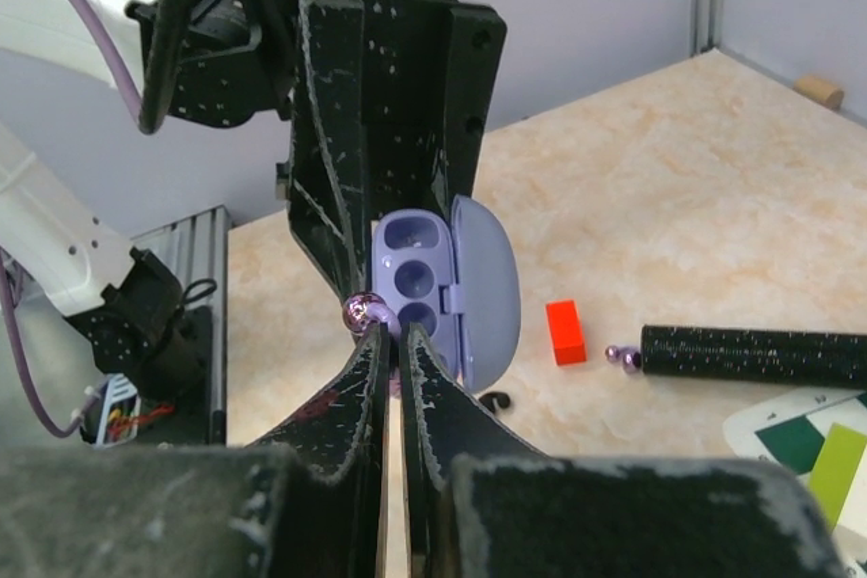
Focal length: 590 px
Input: Give me the width of the lid @ <487, 296>, please. (Unit: millimeters)
Output: ~20 millimeters
Input: I need to know which of the black microphone @ <863, 361> and the red block @ <567, 339> is farther from the camera.
Output: the red block
Input: Find the depth of the lid @ <487, 296>. (Unit: millimeters)
Output: ~174 millimeters
Input: please estimate depth for the grey-purple charging case @ <444, 272>
(Unit: millimeters)
Output: ~187 millimeters
Input: Estimate depth: the green-and-white brick @ <863, 468>. (Unit: millimeters)
Output: ~343 millimeters
